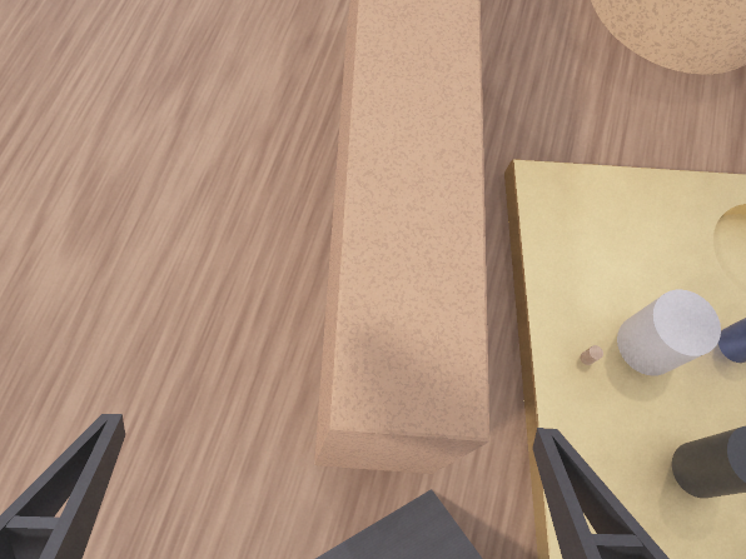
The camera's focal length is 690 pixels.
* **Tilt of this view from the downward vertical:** 24°
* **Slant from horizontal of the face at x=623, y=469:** 0°
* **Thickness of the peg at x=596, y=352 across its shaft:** 5 mm
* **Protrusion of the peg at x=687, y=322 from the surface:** 26 mm
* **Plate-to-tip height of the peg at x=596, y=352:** 8 mm
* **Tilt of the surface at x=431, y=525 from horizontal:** 27°
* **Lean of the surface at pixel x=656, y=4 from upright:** 1°
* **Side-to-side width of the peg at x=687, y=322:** 24 mm
